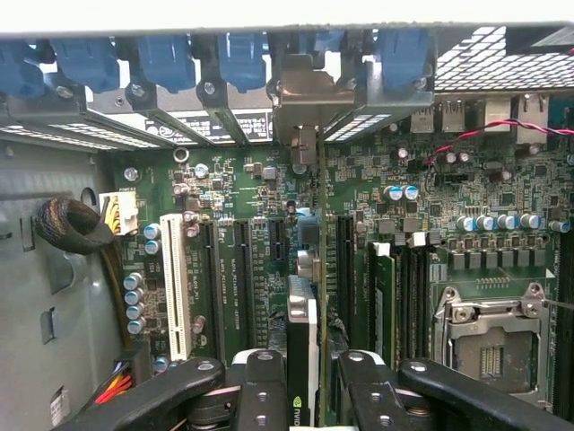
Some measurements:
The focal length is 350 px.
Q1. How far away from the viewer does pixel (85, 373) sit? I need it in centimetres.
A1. approx. 18.3 centimetres

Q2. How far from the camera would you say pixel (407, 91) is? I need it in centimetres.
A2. approx. 10.3 centimetres

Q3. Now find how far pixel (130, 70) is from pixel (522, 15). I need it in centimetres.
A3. approx. 9.3 centimetres

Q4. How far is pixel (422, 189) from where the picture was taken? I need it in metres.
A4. approx. 0.216 metres

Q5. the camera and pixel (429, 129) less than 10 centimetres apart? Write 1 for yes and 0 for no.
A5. 0

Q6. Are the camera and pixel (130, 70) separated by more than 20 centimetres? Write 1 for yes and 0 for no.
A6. 0

